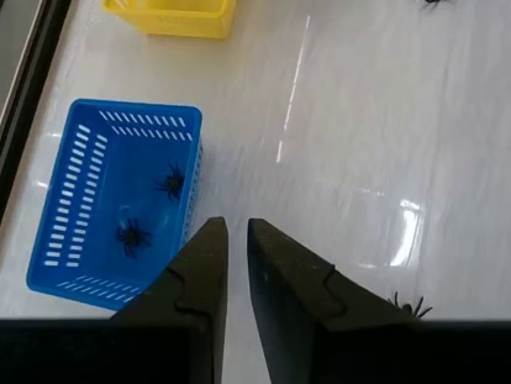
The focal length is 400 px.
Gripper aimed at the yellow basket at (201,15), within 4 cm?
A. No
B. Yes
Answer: A.
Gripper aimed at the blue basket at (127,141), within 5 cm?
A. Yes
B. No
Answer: B.
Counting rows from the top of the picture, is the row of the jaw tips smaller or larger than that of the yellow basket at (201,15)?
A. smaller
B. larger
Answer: B.
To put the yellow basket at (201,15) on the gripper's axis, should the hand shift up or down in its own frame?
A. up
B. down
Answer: A.
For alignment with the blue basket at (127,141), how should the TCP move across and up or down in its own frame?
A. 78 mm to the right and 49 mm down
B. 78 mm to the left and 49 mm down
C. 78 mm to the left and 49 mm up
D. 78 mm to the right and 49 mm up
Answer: B.
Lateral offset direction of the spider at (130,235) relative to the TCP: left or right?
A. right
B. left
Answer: B.
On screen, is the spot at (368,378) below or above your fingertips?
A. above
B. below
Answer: B.
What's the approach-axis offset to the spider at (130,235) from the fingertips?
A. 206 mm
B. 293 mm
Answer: A.
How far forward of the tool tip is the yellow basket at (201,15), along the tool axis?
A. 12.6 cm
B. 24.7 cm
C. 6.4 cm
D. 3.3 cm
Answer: B.
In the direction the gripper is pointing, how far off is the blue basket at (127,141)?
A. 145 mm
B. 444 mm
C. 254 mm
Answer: C.
